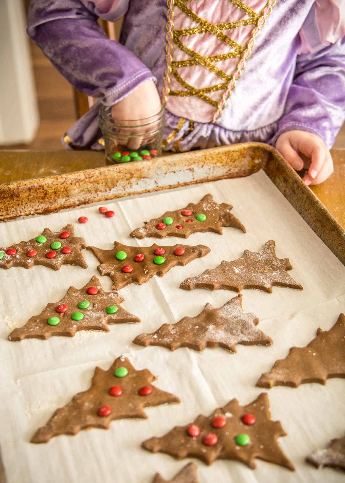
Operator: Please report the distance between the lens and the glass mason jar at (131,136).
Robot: Maybe 74.5 centimetres.
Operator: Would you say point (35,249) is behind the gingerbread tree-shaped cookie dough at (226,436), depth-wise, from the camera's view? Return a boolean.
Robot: True
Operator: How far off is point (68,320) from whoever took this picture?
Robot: About 61.7 centimetres from the camera.
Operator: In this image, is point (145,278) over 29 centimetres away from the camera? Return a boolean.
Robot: True
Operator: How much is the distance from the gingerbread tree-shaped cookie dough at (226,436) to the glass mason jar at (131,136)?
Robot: Best guess: 32.3 centimetres.
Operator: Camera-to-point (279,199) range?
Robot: About 72.8 centimetres from the camera.
